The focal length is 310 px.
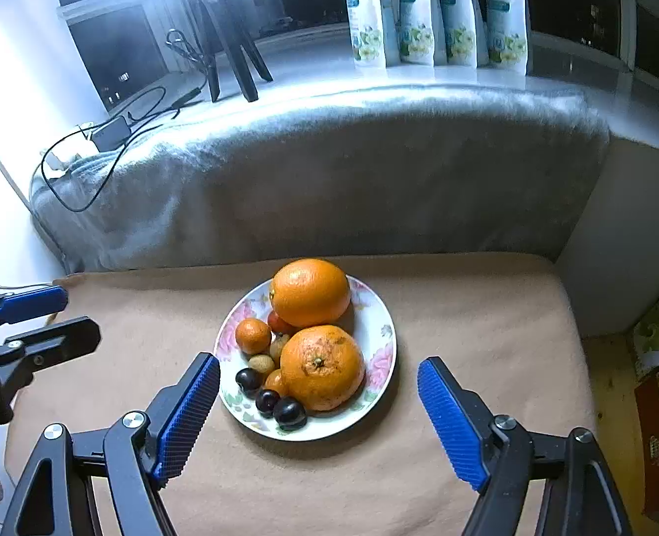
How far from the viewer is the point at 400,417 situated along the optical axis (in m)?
0.239

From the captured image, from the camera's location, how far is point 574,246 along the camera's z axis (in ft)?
0.924

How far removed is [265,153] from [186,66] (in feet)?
2.910

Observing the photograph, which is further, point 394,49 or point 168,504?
point 394,49

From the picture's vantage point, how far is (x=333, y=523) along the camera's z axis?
18.5 cm

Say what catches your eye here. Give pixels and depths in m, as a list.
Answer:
- small mandarin (253, 336): 0.276 m
- grey blanket (315, 174): 0.269 m
- tan cushion (315, 501): 0.201 m
- floral plate (381, 357): 0.257 m

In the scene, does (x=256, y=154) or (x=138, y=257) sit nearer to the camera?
(x=256, y=154)

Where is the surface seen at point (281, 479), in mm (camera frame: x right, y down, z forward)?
(-40, 185, 218)

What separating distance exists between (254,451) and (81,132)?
48.7 centimetres

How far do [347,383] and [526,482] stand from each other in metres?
0.188

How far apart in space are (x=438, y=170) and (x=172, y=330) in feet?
1.159

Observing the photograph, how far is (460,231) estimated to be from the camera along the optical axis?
0.299 m

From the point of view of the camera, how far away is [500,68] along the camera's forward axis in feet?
0.959

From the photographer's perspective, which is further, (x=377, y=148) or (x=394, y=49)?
(x=394, y=49)

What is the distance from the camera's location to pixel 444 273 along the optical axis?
317mm

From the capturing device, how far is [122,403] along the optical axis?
11.33 inches

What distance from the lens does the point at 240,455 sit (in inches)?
9.35

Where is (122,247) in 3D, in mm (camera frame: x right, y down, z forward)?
(-288, -32, 355)
